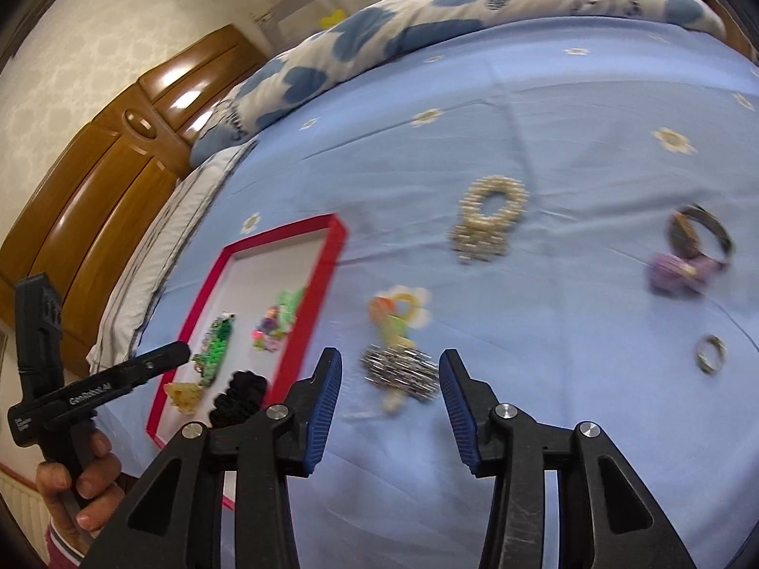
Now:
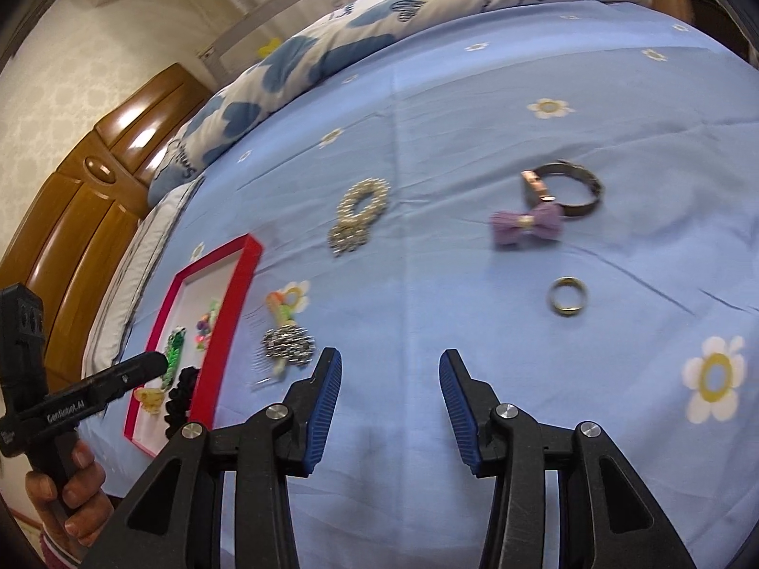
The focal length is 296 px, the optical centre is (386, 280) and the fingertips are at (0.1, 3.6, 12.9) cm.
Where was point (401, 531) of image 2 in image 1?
out of view
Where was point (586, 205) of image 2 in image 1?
[723, 261]
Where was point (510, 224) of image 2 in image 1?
[675, 270]
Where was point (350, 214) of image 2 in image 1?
[480, 214]
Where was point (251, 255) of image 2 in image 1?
[336, 240]
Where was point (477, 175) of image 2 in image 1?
[622, 201]
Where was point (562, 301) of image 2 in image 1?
[707, 358]
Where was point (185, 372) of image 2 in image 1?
[239, 376]
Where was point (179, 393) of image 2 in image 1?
[232, 405]
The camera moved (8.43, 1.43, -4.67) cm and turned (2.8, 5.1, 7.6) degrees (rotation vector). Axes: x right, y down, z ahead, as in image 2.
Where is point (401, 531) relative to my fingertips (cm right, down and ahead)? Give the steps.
Same point in image 1: out of view, so can't triangulate
Estimated depth: about 11.4 cm
Right of the camera: about 0.8 cm
Down from the camera: about 13.3 cm
From the fingertips = (right, down, depth) - fingertips = (0.8, 13.3, 11.4) - (0.1, 3.6, 12.9) = (0.7, 9.7, -1.5) cm
Between the fingers? no
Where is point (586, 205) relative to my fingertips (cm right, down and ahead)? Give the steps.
Same point in image 1: (723, 261)
Lens distortion: too large to triangulate
Estimated depth: about 16.8 cm
Right of the camera: about 14.1 cm
Down from the camera: about -5.3 cm
From the fingertips = (right, down, depth) - fingertips = (14.1, -5.3, 16.8) - (0.1, 3.6, 12.9) = (14.0, -8.9, 3.9) cm
Between the fingers? no
